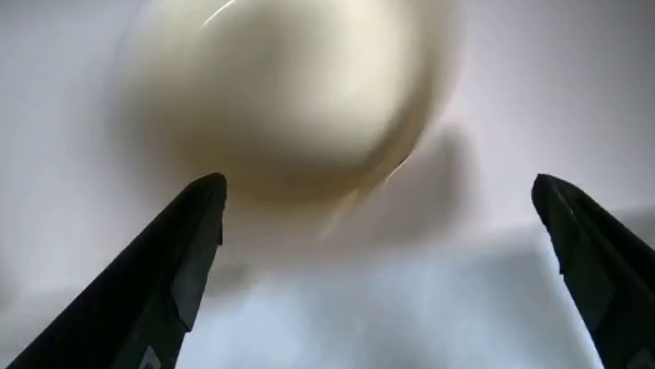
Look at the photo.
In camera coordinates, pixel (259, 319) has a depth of 62.8 cm.
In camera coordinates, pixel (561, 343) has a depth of 52.6 cm.
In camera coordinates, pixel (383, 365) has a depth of 57.6 cm.
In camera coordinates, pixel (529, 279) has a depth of 55.0 cm.
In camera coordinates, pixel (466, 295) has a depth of 56.5 cm.
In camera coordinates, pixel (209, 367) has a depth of 63.6 cm.
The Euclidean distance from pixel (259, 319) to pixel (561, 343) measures 42.2 cm.
